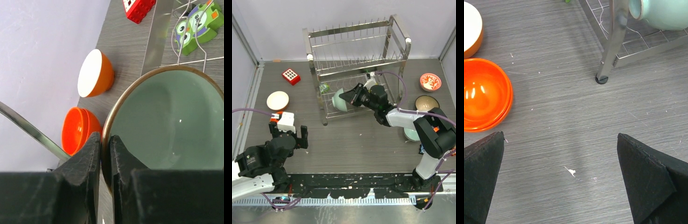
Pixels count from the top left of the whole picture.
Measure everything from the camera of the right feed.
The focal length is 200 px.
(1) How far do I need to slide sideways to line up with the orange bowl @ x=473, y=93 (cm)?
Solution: 14.1 cm to the left.
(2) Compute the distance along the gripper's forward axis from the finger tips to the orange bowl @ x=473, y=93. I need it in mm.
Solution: 147 mm.
